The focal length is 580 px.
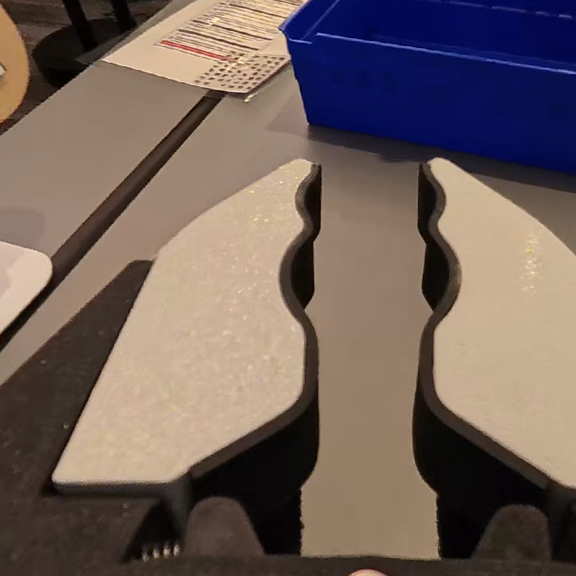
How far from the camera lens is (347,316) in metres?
0.40

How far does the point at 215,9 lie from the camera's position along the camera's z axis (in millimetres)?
731

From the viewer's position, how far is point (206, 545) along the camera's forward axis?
0.06 meters

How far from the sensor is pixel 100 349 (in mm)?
85

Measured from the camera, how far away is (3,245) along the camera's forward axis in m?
0.48

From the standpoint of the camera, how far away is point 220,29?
0.69 m

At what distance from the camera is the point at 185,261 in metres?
0.10

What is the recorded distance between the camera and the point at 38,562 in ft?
0.21

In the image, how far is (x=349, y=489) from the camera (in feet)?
1.08
